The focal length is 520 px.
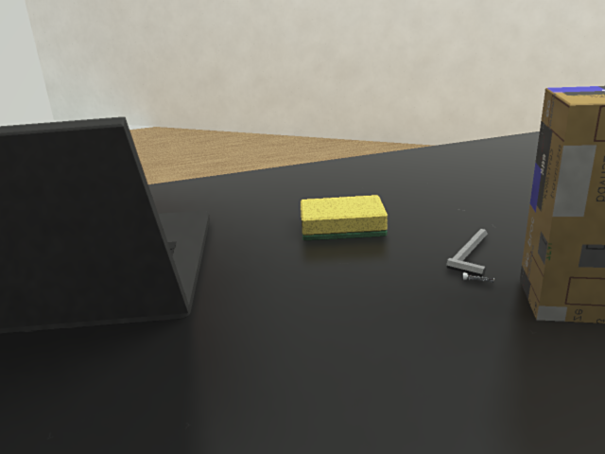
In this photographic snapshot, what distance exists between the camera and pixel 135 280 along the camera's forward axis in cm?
38.2

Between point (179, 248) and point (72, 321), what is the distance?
0.136 m

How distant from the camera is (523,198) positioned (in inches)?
24.84

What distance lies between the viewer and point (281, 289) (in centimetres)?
46.5

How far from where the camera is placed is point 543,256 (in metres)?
0.391

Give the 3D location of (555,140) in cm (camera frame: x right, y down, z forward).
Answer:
(17.3, -5.9, 36.8)

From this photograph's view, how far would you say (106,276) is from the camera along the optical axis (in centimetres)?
37.5

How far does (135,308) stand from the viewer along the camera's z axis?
1.351ft

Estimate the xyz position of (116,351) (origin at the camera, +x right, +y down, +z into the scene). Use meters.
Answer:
(-0.141, 0.094, 0.393)

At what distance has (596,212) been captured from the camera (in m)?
0.365

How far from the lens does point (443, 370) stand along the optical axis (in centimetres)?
35.9

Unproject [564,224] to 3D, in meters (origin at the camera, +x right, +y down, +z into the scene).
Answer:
(0.181, -0.002, 0.372)

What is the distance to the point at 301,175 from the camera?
753 millimetres

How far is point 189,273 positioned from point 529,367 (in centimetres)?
28.5
